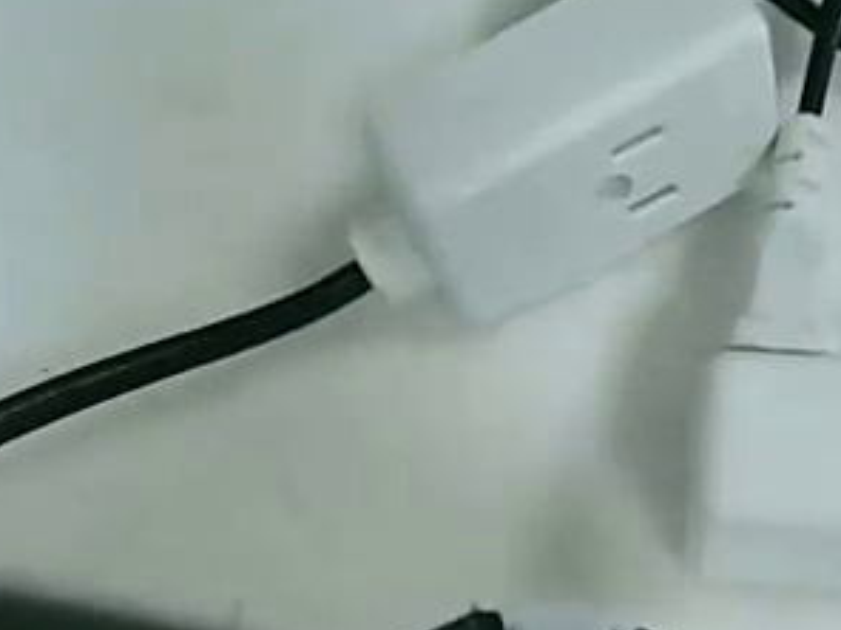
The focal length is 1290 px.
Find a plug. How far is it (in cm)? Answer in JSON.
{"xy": [609, 117], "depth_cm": 15.0}
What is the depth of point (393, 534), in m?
0.168
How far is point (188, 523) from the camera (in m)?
0.171
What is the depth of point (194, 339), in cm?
16.9
